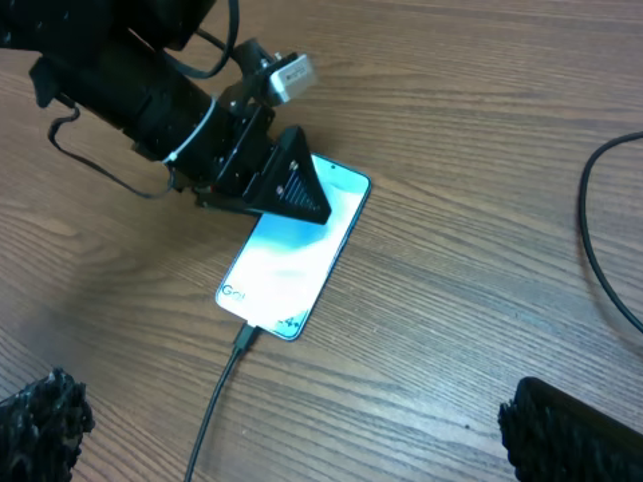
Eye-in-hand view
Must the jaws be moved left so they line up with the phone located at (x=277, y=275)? Yes.
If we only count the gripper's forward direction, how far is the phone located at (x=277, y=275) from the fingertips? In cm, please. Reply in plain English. Only counting the approach direction, the phone located at (x=277, y=275) is forward of the fingertip plane by 24.9 cm.
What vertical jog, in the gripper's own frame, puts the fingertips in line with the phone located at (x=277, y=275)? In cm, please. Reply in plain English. The gripper's vertical error to the phone located at (x=277, y=275), expressed in its own frame, is 10.9 cm down.
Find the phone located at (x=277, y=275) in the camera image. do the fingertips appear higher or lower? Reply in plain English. The fingertips are lower in the camera image.
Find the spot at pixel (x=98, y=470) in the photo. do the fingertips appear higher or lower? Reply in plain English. In the photo, the fingertips appear higher than the spot at pixel (x=98, y=470).
